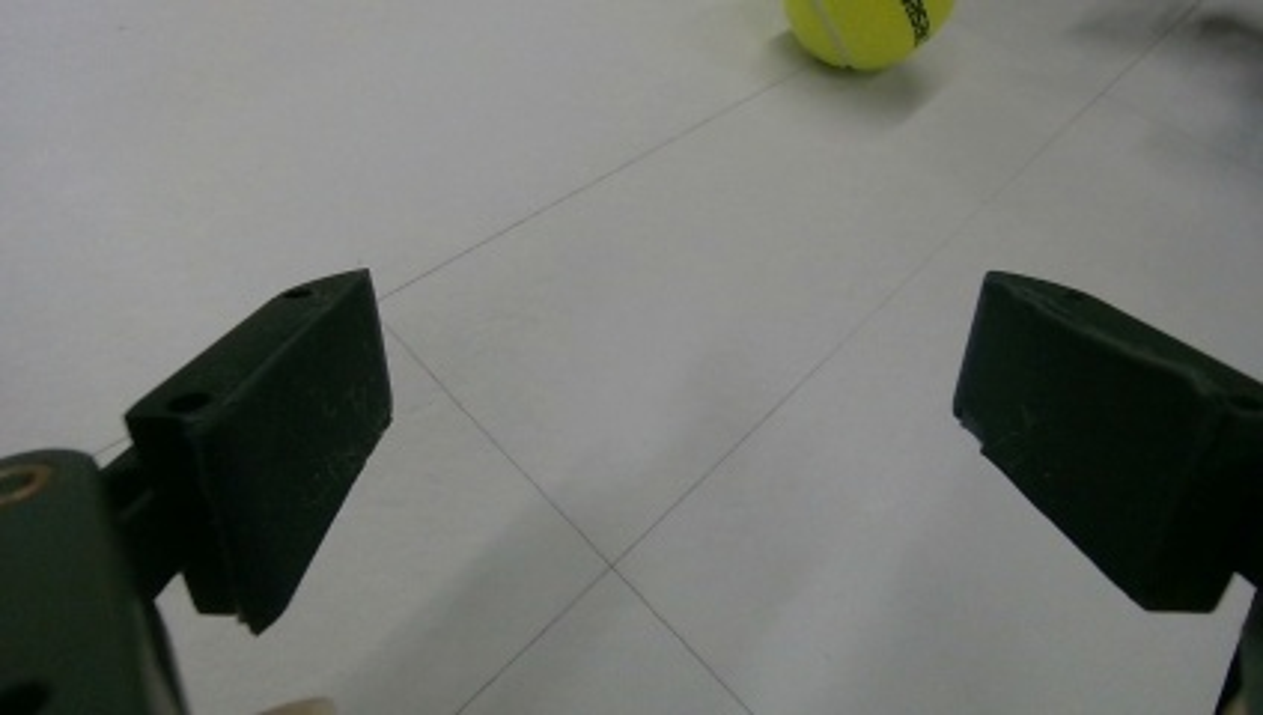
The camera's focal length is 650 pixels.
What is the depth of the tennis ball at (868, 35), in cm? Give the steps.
True size ~ 4.8 cm
Endpoints: (796, 35), (927, 35)
Apparent size = 927 - 796 = 131 px
Depth = focal length * true size / apparent size = 650 * 4.8 / 131 = 23.8 cm
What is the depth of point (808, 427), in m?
0.157
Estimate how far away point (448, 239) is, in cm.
18.0
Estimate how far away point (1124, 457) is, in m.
0.068
